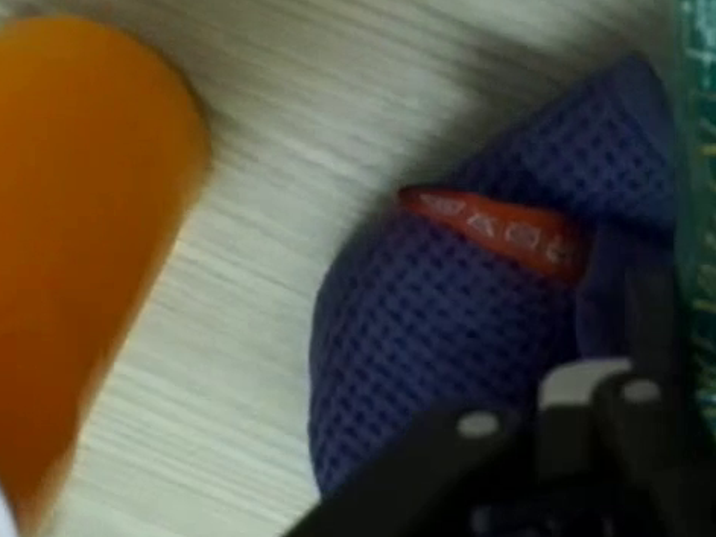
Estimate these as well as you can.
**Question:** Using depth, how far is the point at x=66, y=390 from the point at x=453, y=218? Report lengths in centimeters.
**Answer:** Just about 8cm.

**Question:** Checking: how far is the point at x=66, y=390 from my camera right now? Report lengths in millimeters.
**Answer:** Close to 191mm.

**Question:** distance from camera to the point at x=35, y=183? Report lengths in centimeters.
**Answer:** Close to 20cm.

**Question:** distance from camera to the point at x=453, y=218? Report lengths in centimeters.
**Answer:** I'd say 23cm.

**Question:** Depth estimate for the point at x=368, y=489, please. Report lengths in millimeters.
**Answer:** About 111mm from the camera.

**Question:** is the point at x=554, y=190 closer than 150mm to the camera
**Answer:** No.

